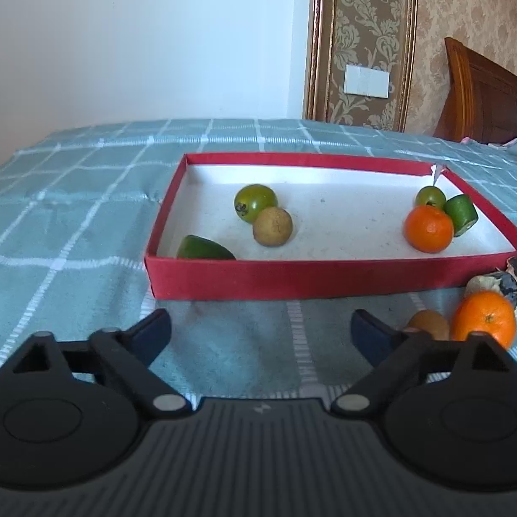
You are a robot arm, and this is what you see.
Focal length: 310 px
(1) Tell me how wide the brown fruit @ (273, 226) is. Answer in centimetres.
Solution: 3 centimetres.
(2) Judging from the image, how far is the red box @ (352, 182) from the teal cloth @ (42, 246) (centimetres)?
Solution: 32 centimetres.
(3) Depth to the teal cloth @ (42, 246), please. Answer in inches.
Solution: 9 inches.
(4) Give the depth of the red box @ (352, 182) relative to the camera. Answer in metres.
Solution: 0.34 metres.
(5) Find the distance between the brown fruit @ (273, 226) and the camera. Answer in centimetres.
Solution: 22 centimetres.
